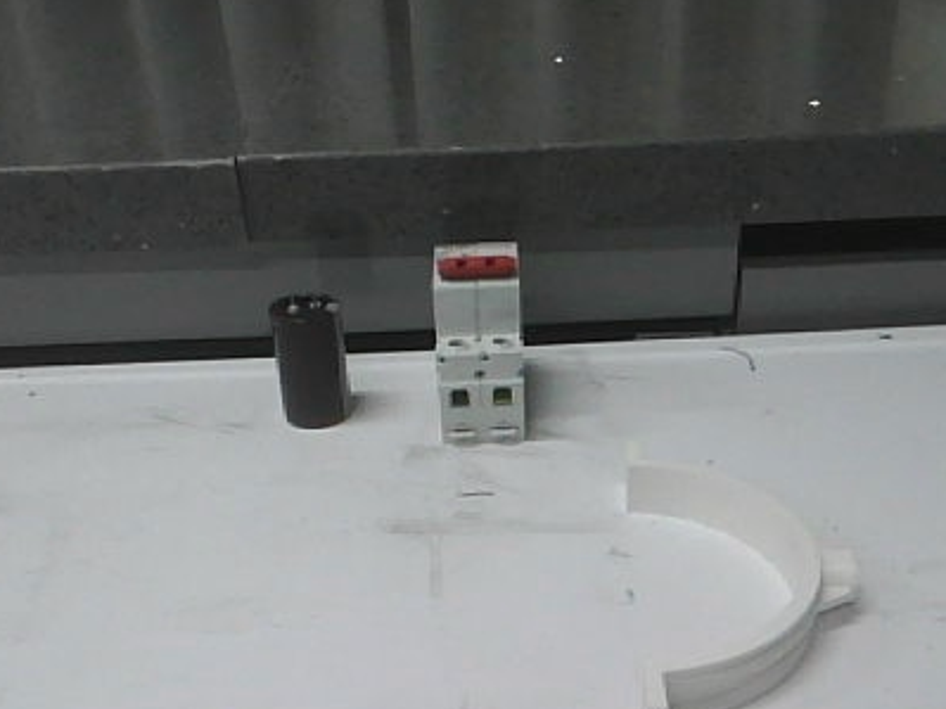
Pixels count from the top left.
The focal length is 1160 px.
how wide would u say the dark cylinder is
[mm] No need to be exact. approximately 28 mm
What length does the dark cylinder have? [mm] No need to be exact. approximately 56 mm
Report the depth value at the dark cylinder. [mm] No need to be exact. approximately 487 mm
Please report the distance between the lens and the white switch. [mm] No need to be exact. approximately 469 mm
